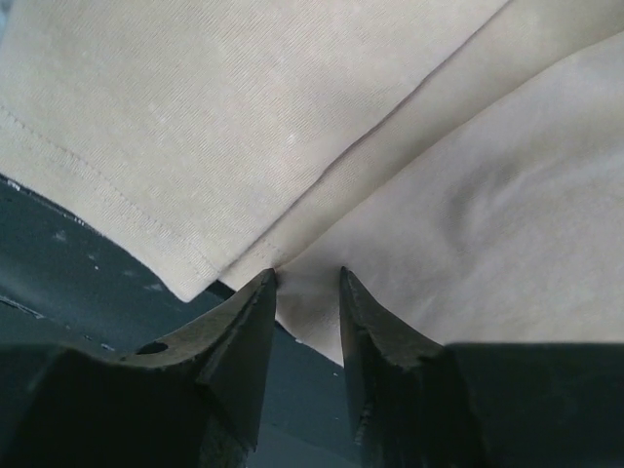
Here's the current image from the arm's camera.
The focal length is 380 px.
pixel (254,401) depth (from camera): 113 millimetres
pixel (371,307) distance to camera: 103 millimetres
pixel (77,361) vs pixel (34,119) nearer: Pixel (77,361)
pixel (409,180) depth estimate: 128 millimetres
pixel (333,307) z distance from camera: 159 millimetres
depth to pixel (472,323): 160 millimetres
